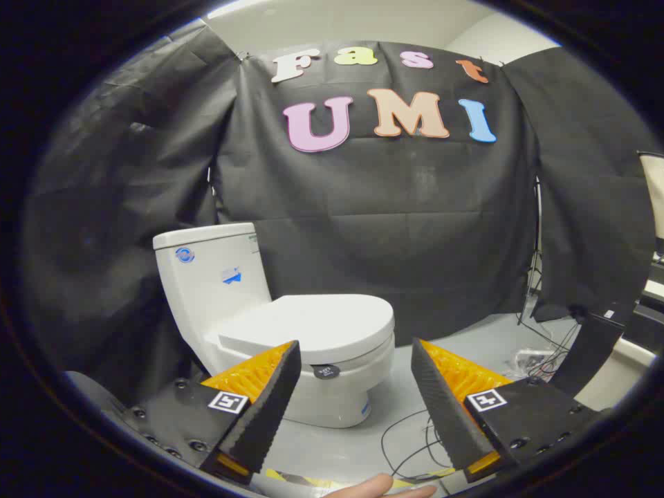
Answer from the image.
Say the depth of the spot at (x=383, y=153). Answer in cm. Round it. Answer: 85 centimetres.
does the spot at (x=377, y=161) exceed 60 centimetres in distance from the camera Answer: Yes.
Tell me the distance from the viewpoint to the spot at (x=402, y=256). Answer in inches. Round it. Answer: 36 inches.
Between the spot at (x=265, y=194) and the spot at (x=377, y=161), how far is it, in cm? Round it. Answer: 50 centimetres.
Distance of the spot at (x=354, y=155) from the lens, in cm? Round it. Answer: 87 centimetres.
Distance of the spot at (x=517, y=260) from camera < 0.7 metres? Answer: No.
